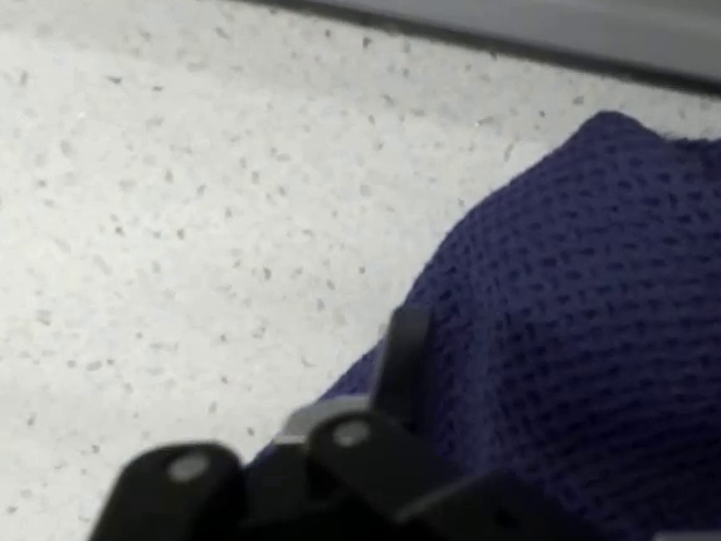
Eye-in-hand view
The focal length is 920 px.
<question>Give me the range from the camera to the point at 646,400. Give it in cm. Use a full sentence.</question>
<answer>The point at 646,400 appears at a camera distance of 15.7 centimeters.</answer>
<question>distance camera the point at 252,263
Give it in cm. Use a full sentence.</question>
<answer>The camera is separated from the point at 252,263 by 22.6 centimeters.</answer>
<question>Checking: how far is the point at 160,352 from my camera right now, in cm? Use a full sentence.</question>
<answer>The distance between the lens and the point at 160,352 is 24.2 centimeters.</answer>
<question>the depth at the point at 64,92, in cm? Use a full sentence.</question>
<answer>The distance from the camera to the point at 64,92 comes out to 22.1 centimeters.</answer>
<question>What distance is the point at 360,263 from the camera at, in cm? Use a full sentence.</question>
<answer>The point at 360,263 lies at roughly 21.9 centimeters from the camera.</answer>
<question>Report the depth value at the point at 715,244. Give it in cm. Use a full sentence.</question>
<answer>The distance between the lens and the point at 715,244 is 15.4 centimeters.</answer>
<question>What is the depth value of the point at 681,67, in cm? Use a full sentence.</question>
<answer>In this image, the depth of the point at 681,67 is roughly 16.7 centimeters.</answer>
